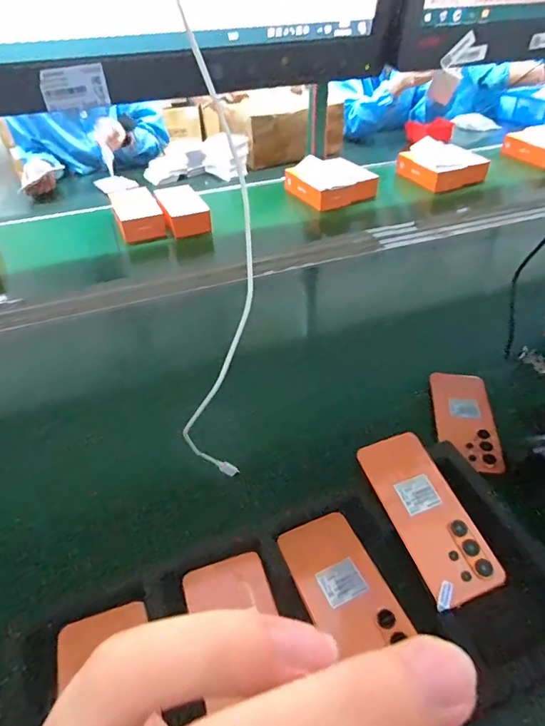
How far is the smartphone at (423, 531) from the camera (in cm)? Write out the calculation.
Edges: (380, 440), (475, 598)
Real size across the line of sight: about 18.9 cm
Size in pixels = sqrt((475 - 380)^2 + (598 - 440)^2) = 184 px
Focal length: about 460 px
Depth = focal length * real size / size in pixels = 460 * 18.9 / 184 = 47.2 cm
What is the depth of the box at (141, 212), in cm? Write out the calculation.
Edges: (130, 189), (147, 242)
Real size across the line of sight: about 14.0 cm
Size in pixels = sqrt((147 - 130)^2 + (242 - 189)^2) = 56 px
Depth = focal length * real size / size in pixels = 460 * 14.0 / 56 = 115.0 cm
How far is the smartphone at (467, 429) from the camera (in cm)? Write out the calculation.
Edges: (455, 374), (477, 472)
Real size across the line of sight: about 13.7 cm
Size in pixels = sqrt((477 - 455)^2 + (472 - 374)^2) = 100 px
Depth = focal length * real size / size in pixels = 460 * 13.7 / 100 = 63.0 cm
